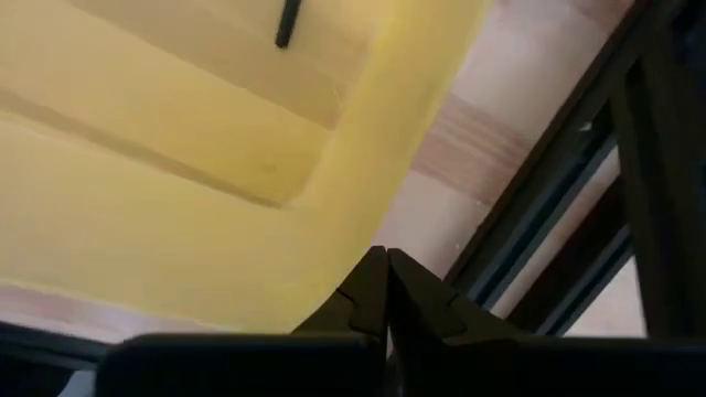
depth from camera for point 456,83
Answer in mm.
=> approximately 150 mm
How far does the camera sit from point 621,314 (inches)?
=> approximately 8.8 in
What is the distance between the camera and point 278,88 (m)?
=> approximately 0.142 m
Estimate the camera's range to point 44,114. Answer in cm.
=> approximately 13.3 cm
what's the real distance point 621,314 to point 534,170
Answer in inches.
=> approximately 5.2 in
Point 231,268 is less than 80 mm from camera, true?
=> no
